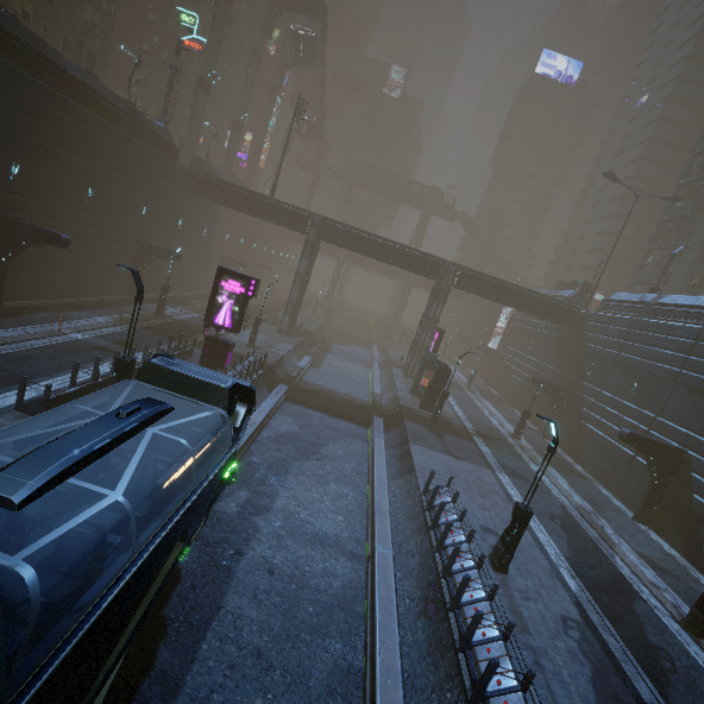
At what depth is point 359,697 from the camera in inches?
343

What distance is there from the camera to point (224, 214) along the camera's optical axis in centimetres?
4644

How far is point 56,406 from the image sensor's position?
1345cm

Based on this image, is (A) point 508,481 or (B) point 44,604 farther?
(A) point 508,481

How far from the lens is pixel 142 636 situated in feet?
27.9

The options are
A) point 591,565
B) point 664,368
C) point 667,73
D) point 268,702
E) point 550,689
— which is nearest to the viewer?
point 268,702

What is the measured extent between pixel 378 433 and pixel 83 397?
14.7 meters

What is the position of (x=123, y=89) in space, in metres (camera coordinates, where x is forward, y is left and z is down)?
(44.03, 25.88, -29.70)

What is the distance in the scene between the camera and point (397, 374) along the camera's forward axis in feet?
129

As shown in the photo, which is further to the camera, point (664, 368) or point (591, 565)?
point (664, 368)

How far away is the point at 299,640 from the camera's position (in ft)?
31.4

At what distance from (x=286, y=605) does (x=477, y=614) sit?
5.06m

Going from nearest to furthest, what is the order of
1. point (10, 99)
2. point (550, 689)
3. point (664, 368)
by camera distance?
point (550, 689) < point (10, 99) < point (664, 368)

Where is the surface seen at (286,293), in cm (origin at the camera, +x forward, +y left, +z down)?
(7976, 1366, -1225)

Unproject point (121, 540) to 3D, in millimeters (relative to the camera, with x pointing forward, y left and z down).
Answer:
(6303, 3781, 3105)

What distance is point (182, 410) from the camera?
8.55 metres

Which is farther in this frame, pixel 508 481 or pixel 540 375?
pixel 540 375

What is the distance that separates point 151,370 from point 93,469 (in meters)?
2.32

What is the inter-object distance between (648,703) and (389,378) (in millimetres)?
29382

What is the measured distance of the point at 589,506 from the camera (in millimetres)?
21696

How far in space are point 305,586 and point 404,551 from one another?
4.25 metres

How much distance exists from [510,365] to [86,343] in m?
43.0

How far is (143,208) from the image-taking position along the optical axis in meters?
31.8
